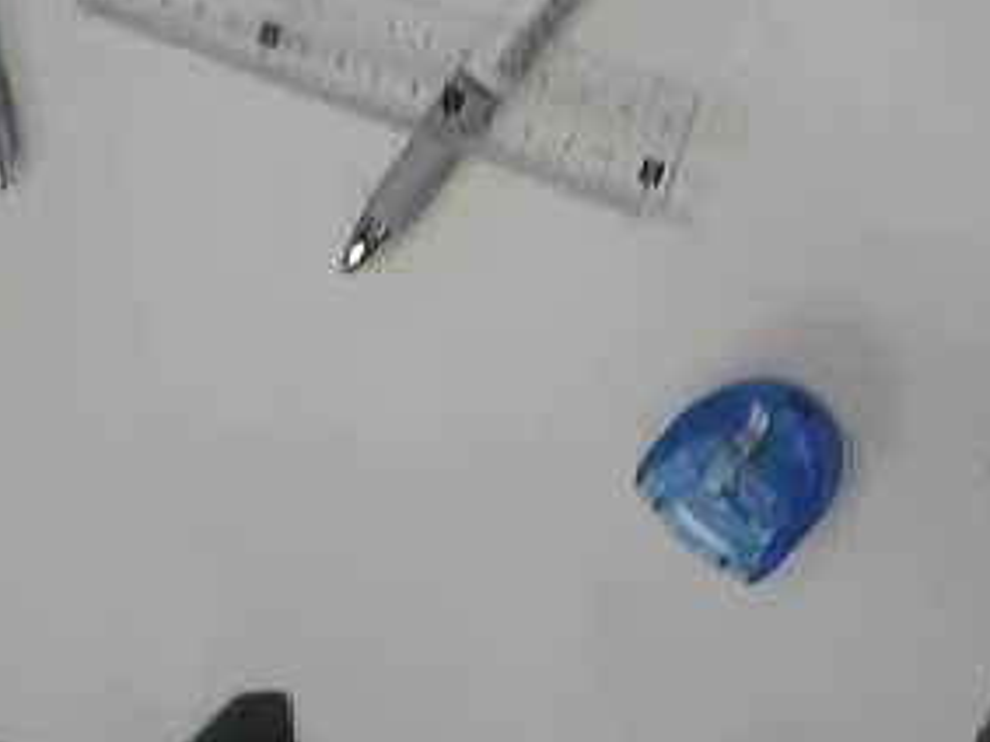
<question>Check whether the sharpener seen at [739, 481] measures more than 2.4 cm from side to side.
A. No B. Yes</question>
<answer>B.</answer>
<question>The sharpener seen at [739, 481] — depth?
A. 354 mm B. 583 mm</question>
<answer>A.</answer>
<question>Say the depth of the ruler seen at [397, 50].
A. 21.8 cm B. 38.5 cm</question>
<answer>B.</answer>
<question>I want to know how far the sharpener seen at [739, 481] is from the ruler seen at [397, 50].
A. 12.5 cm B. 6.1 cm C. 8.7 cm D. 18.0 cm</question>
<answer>A.</answer>
